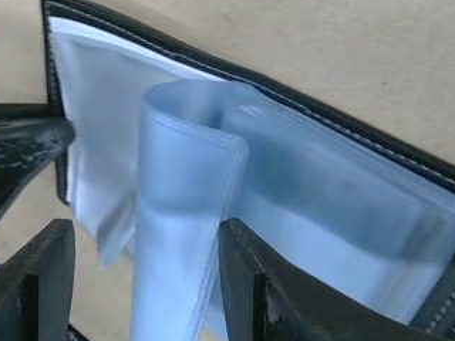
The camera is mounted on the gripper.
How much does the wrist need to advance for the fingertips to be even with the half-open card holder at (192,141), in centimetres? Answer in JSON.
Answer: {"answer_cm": 1.5}
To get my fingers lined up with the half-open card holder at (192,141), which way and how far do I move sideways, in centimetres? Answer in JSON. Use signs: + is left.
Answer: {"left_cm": -1.2}
